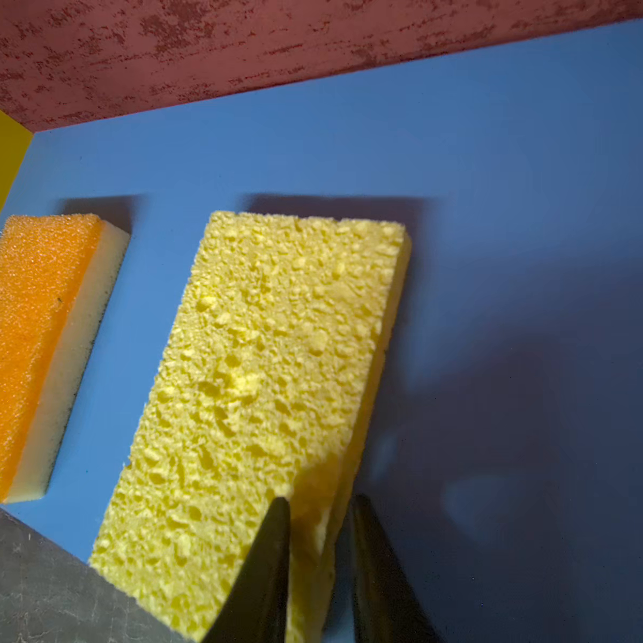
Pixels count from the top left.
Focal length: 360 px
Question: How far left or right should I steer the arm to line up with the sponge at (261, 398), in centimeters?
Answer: 1.4 centimeters to the left, more or less.

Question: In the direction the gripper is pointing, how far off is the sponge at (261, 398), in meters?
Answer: 0.024 meters from the fingertips.

